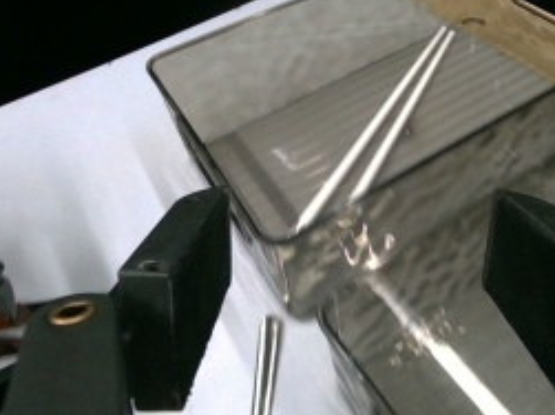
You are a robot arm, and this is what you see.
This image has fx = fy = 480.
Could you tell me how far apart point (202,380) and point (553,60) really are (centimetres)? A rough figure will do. About 31 cm.
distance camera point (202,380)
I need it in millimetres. About 238 mm.
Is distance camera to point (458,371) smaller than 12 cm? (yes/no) No.
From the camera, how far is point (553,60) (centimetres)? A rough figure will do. About 32 cm.
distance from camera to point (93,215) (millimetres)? About 315 mm.
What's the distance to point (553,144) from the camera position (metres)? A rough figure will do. About 0.25 m.
